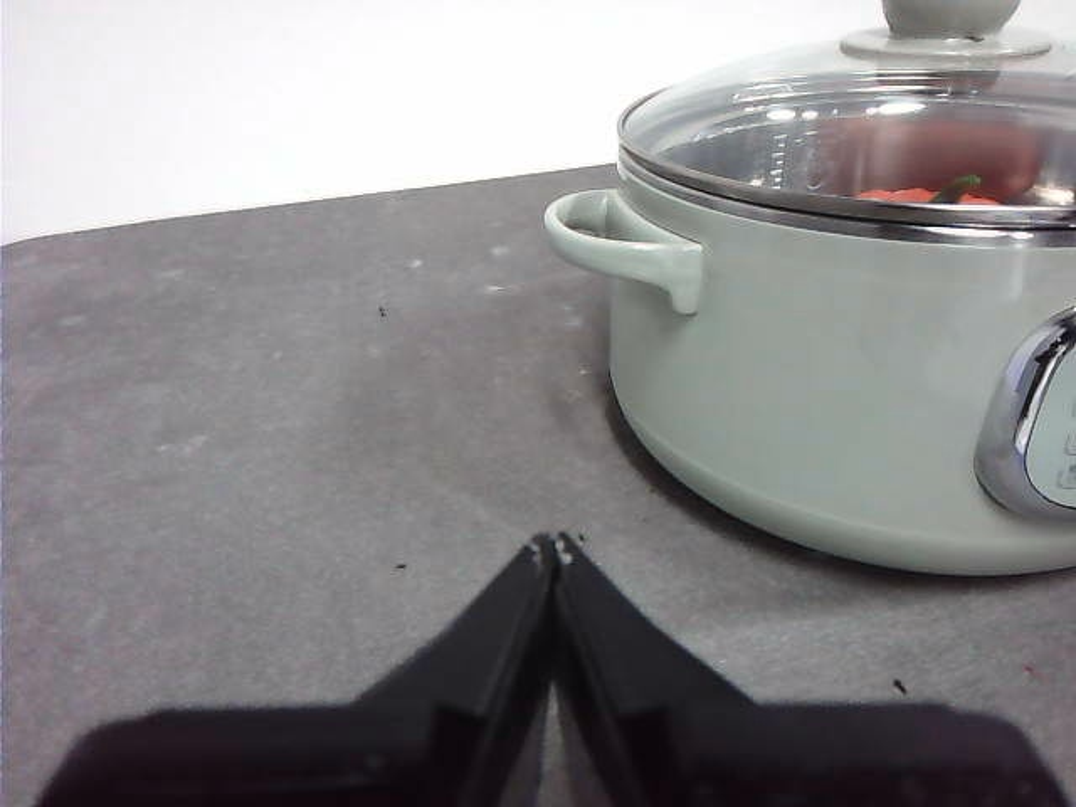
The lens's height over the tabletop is 0.211 m.
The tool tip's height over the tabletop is 0.119 m.
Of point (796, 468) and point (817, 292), point (796, 468) is lower.
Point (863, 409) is 0.080 m above the tabletop.
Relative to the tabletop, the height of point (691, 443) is 0.045 m.
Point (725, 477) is 0.037 m above the tabletop.
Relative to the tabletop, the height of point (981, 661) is 0.000 m.
